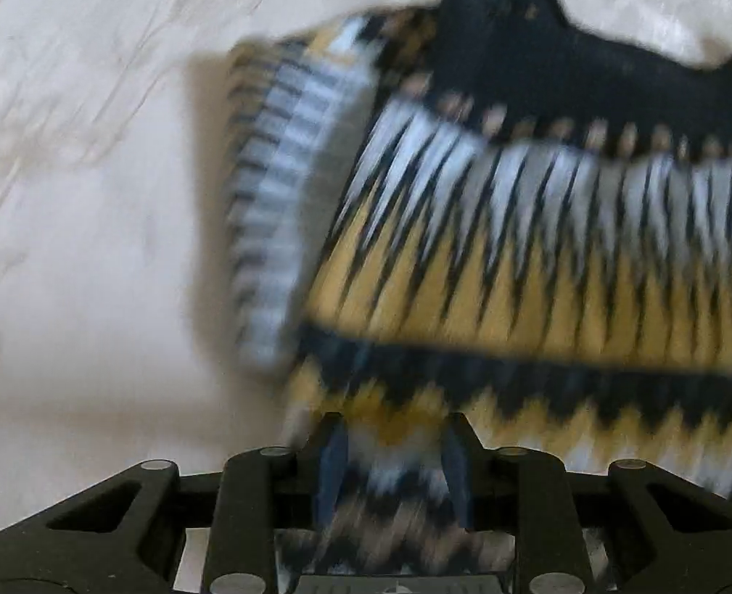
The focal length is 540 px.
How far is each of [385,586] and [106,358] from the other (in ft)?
0.450

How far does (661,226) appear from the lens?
0.168 meters

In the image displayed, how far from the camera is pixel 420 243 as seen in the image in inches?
6.79

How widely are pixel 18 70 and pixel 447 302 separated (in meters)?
0.233

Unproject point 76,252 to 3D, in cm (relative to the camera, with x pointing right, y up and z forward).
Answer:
(-10.7, 1.6, 17.8)

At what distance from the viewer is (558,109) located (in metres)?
0.183

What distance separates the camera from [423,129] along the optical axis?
0.605ft

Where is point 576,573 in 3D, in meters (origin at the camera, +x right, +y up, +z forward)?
(0.027, -0.036, 0.060)

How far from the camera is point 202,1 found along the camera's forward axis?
0.751ft

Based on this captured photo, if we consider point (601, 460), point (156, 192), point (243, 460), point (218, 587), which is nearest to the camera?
point (218, 587)

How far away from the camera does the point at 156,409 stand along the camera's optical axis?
0.527 feet

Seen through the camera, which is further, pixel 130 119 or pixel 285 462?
pixel 130 119

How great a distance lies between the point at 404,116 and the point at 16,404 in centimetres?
17.2

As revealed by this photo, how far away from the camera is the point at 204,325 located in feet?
0.564

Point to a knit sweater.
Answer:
[619,270]

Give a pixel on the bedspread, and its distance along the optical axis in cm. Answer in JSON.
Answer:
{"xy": [38, 254], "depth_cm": 17.7}

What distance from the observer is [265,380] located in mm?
165

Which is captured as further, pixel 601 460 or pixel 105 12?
pixel 105 12

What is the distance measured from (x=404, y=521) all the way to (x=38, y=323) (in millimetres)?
141
